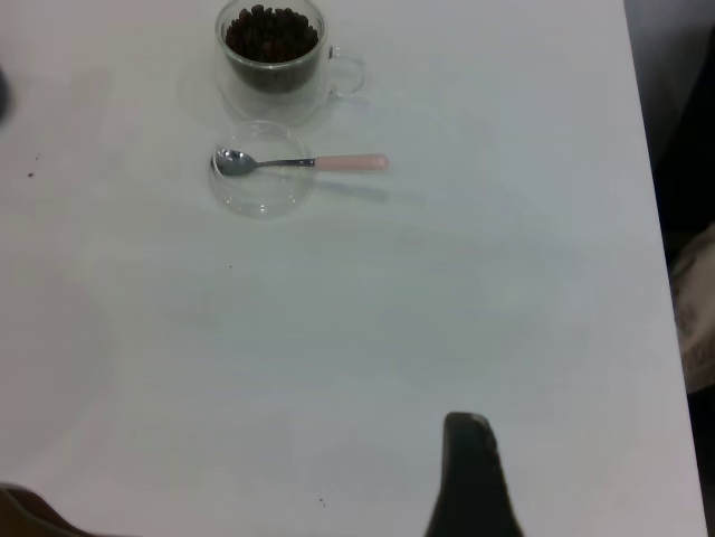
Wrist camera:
### Point (136, 510) vs point (74, 243), which is nearer the lens?
Point (136, 510)

### Which one is deeper in the image, point (707, 53) or the spoon near (348, 163)?
Point (707, 53)

### What is the Euclidean distance between point (136, 510) and the spoon near (348, 163)?
307 millimetres

### Which is the more faraway one, point (97, 101) or point (655, 415)?
Point (97, 101)

### Please tell me the depth of point (641, 298) as seen from the camera.
523 millimetres

### Along the viewing direction, how far away is point (26, 147)?
569 millimetres

### How far is point (641, 298) to point (97, 101)?
479 millimetres

